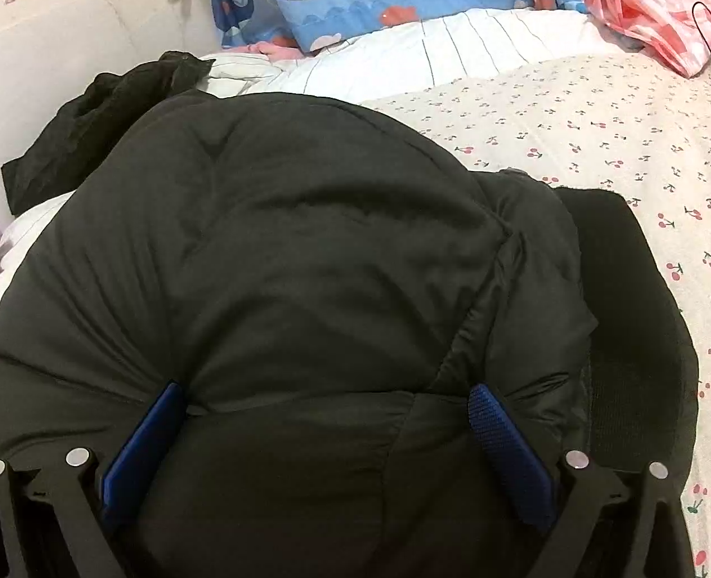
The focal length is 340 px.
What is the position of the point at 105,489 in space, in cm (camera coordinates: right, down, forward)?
(-5.3, 4.4, 5.1)

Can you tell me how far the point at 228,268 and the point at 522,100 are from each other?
39.6cm

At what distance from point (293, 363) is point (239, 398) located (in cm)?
2.0

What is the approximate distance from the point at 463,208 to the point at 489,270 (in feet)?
0.070

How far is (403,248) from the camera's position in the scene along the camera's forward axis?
0.099m

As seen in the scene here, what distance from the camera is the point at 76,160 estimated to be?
1.556 feet

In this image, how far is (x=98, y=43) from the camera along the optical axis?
0.695 m

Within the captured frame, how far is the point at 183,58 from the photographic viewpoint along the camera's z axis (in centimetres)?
59.4

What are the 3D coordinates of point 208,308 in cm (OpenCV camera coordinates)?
(-4.2, 0.6, 9.2)

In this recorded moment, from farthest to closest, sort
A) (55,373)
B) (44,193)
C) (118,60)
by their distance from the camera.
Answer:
(118,60) > (44,193) > (55,373)

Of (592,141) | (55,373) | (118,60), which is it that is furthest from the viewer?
(118,60)

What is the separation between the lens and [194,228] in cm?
10.1

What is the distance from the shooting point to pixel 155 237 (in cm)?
10.0

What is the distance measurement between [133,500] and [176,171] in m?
0.107

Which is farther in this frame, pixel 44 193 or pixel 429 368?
pixel 44 193

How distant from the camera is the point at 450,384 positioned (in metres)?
0.102

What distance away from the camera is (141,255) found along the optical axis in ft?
0.325

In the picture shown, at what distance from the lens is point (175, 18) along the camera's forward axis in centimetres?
77.8

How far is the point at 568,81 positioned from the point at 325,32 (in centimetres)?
64.7

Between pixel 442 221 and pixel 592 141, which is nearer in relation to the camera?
pixel 442 221

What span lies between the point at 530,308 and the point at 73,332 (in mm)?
158

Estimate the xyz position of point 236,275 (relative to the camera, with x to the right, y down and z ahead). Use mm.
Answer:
(-33, -4, 93)

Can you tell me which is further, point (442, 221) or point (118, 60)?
point (118, 60)
